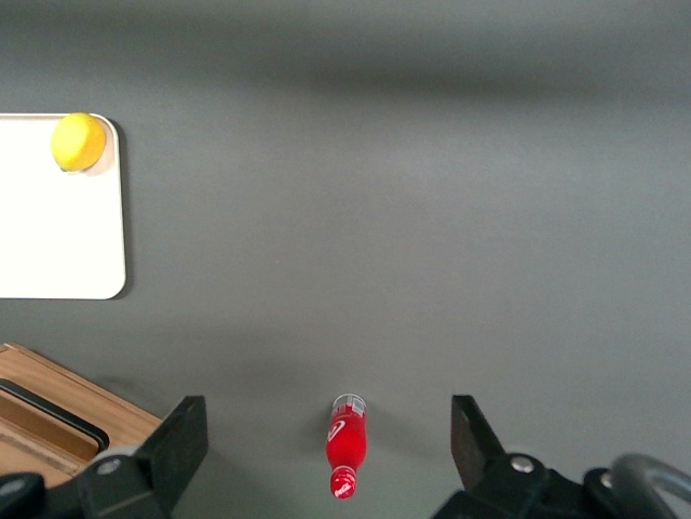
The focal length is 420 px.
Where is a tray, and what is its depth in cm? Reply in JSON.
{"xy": [65, 227], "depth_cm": 61.1}
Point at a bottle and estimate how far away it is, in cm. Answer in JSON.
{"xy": [348, 446], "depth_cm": 51.1}
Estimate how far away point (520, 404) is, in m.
0.63
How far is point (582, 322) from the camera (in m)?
0.62
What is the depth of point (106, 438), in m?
0.52
